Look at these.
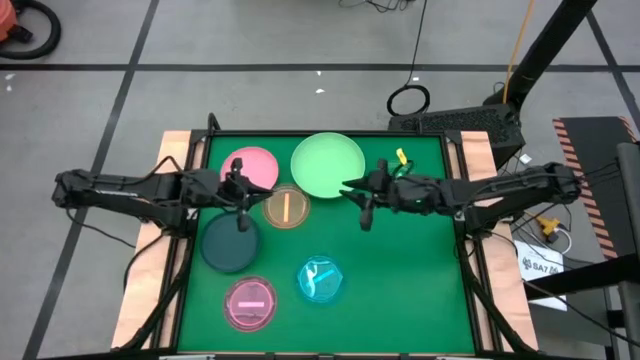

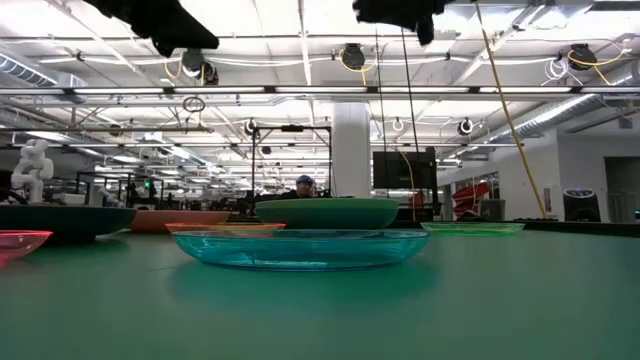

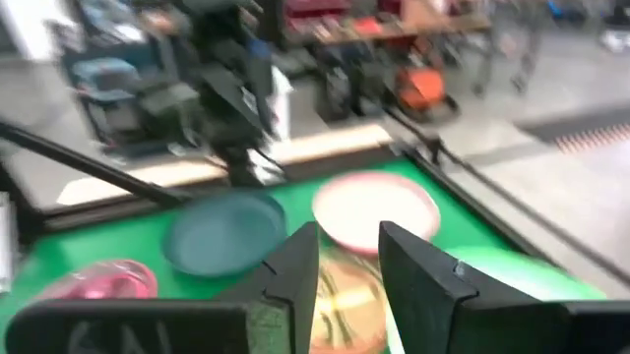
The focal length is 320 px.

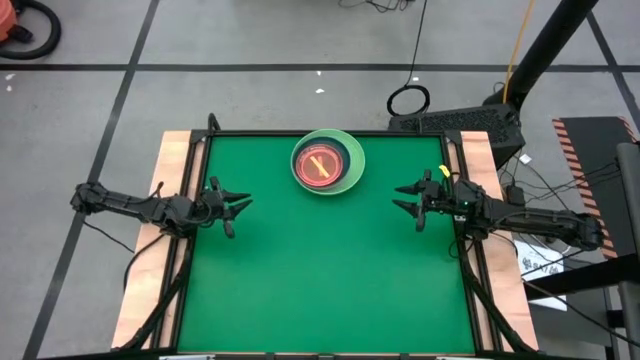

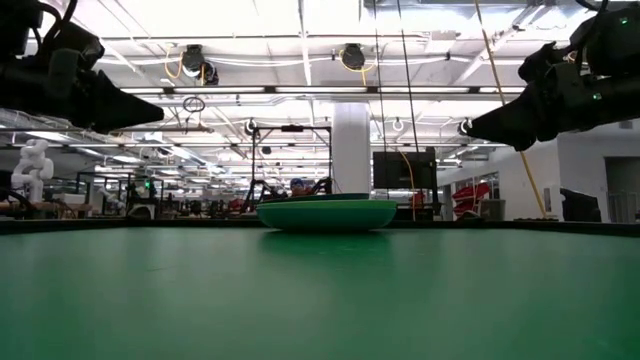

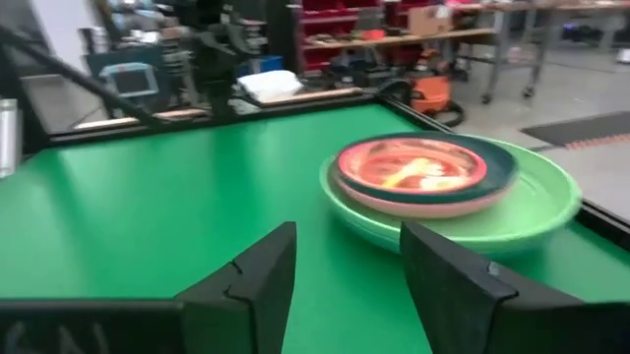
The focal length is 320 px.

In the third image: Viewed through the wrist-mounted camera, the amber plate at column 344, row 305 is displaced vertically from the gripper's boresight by 0.231 m down.
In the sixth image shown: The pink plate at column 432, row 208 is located 0.199 m from the end effector's fingertips.
